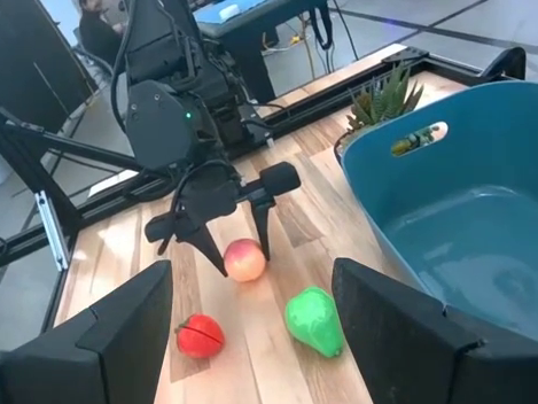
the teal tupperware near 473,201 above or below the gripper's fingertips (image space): above
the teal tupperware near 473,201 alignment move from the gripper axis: 26.3 centimetres to the right and 7.7 centimetres down
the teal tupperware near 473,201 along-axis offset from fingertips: 28.1 centimetres
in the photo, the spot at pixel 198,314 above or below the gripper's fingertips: below
